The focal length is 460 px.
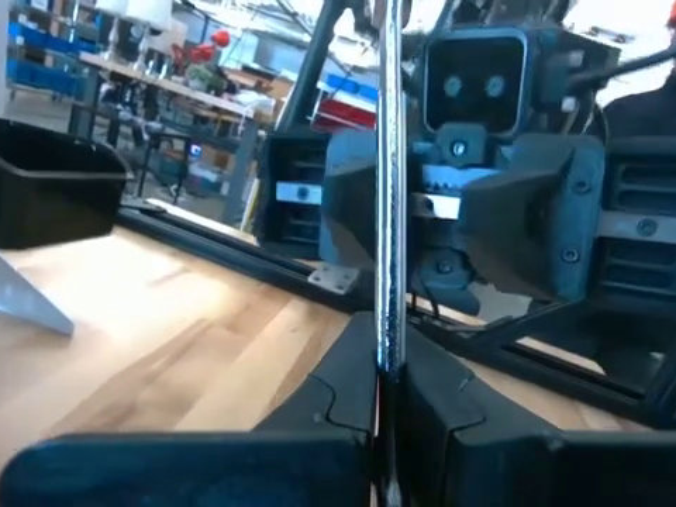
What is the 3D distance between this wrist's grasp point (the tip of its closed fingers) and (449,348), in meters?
0.46

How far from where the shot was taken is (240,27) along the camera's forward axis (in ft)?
11.53

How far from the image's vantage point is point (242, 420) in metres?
0.31

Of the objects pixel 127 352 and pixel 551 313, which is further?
pixel 551 313

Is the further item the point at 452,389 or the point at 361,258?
the point at 361,258

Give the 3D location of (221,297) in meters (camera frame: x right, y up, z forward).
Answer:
(-0.124, -0.047, 0.486)

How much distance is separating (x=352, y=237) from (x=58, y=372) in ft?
0.83

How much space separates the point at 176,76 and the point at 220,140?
46.9 centimetres

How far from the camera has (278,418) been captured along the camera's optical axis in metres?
0.06

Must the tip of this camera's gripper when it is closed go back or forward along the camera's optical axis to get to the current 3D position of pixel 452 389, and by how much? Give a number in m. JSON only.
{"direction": "back", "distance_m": 0.040}

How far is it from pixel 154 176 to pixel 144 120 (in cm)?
48.1

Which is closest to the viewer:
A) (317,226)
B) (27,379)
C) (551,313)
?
(317,226)

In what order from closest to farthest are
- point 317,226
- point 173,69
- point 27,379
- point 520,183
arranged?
point 520,183 → point 317,226 → point 27,379 → point 173,69

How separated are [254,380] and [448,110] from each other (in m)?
0.25

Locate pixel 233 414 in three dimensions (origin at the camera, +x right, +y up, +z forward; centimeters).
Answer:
(-7.2, -11.1, 31.2)

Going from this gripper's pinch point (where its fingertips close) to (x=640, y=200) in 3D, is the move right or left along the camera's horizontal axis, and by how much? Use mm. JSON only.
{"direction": "right", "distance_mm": 101}

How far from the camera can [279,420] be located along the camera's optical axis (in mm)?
60

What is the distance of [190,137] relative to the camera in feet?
10.22

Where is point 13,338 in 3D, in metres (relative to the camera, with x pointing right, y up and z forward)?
(-0.226, -0.059, 0.313)

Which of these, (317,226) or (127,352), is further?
(127,352)

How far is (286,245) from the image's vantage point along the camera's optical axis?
0.21m

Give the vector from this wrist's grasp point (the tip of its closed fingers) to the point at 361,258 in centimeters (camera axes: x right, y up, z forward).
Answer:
(-0.1, 1.8, 5.8)

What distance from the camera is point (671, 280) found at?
0.531 feet

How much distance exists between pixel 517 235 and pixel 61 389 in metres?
0.28

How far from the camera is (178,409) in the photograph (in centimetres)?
30.1

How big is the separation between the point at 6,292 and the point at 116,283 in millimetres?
110

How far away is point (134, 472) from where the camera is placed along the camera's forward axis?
0.04 m
